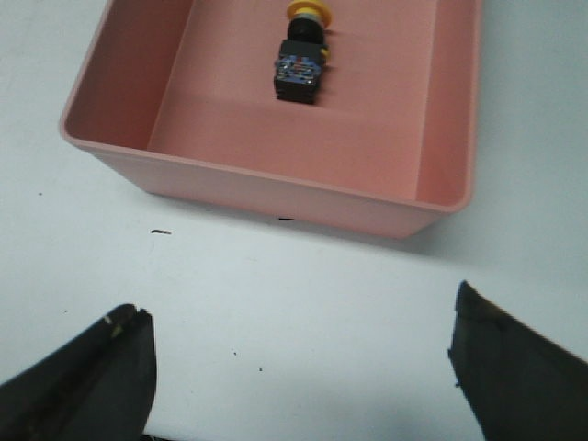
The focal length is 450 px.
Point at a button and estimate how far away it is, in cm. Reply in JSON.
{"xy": [302, 57], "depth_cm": 36.1}
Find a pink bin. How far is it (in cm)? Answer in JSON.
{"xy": [277, 188], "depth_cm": 27.2}
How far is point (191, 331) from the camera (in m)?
0.328
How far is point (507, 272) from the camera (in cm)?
33.8
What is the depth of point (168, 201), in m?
0.359
